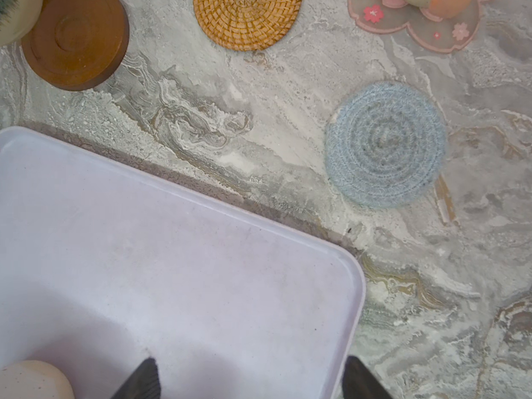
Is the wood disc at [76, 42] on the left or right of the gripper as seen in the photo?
Left
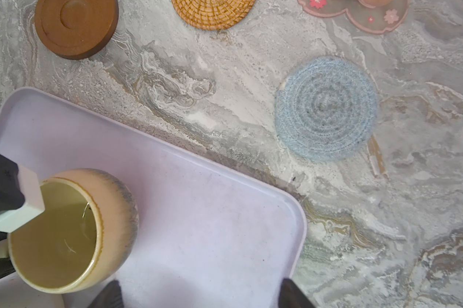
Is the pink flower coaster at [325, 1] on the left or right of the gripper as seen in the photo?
Right
